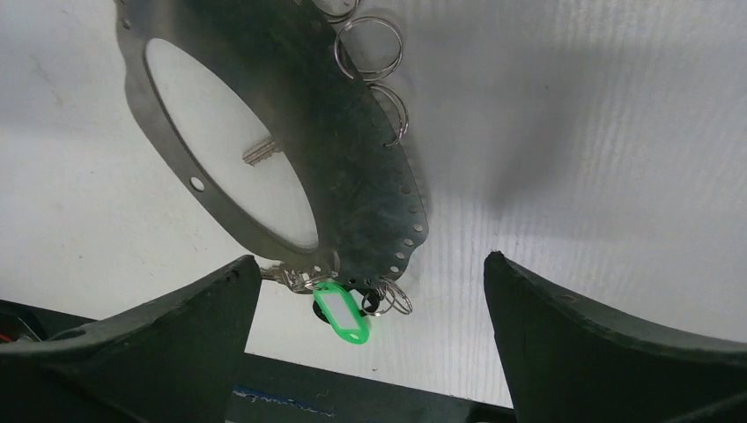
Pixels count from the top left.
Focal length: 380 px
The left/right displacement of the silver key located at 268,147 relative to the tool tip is 4.6cm left.
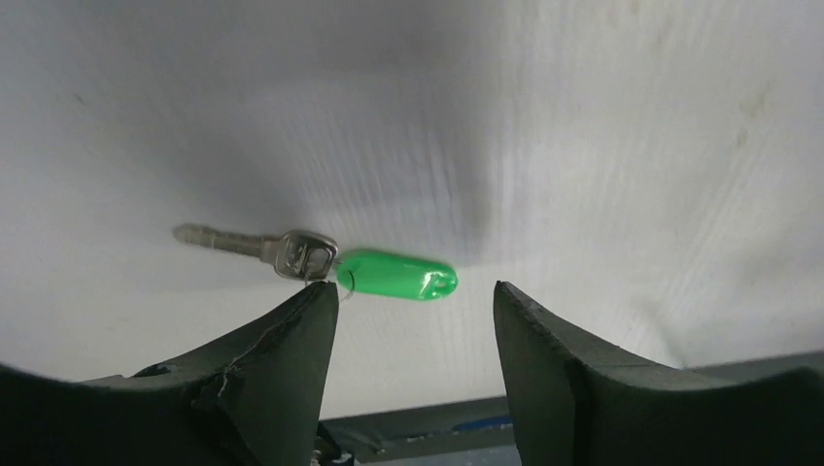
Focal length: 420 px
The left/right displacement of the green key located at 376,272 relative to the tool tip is 1.3cm left.
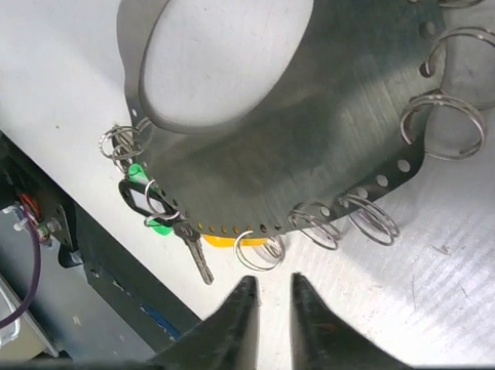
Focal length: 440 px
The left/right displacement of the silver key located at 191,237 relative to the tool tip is 4.7cm left.
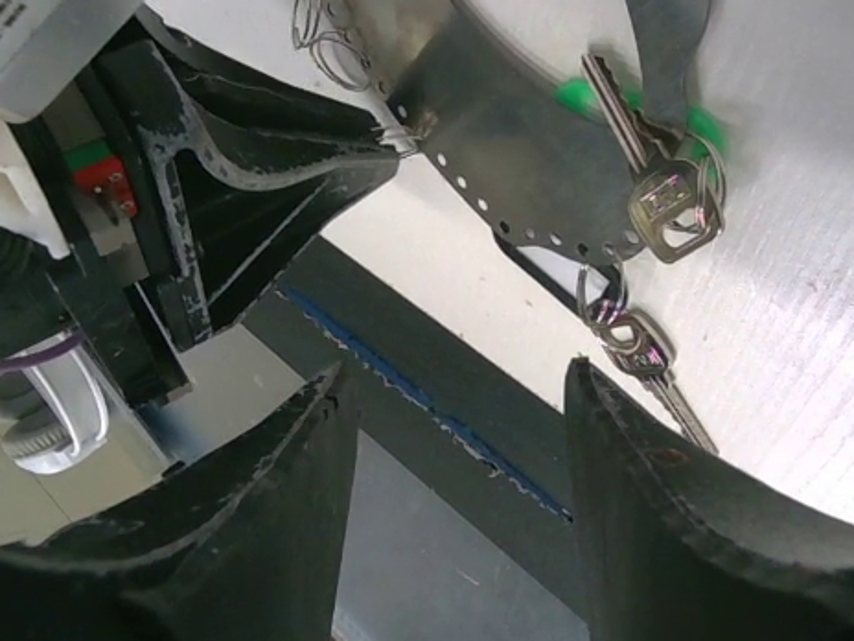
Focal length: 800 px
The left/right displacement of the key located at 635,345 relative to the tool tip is 5.0cm right.
